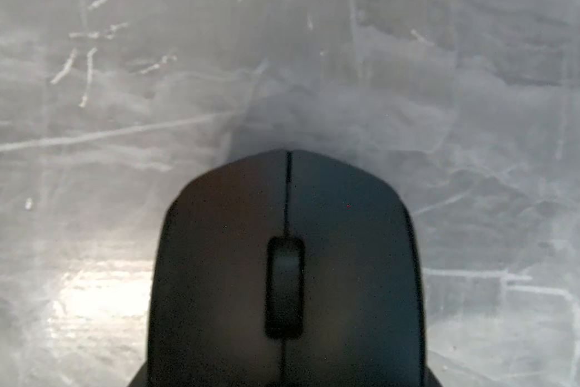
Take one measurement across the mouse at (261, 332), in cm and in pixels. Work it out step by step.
Real size ≈ 5.3 cm
Edges: (148, 332), (424, 332)
Apparent size = 424 - 148 = 276 px
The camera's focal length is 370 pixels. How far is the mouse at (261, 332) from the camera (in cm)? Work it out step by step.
Depth = focal length × real size / apparent size = 370 × 5.3 / 276 = 7.1 cm
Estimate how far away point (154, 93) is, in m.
0.089
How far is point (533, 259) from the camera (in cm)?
10.9
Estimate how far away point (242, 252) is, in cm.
7.1
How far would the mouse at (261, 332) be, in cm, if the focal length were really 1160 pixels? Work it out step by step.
Depth = focal length × real size / apparent size = 1160 × 5.3 / 276 = 22.3 cm
